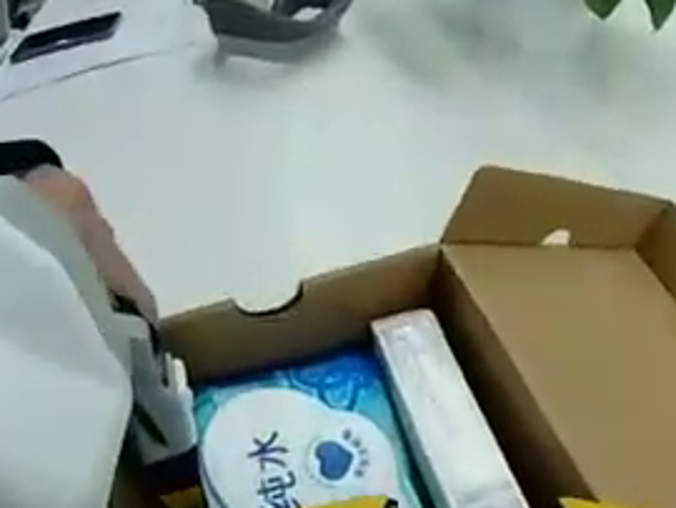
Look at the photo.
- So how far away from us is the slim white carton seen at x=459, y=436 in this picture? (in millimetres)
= 189
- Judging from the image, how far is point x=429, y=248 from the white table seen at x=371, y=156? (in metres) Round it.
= 0.21
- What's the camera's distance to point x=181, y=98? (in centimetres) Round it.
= 49
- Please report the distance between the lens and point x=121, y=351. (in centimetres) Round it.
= 13
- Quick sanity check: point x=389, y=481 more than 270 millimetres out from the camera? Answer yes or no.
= no
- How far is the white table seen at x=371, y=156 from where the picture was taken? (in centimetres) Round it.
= 42
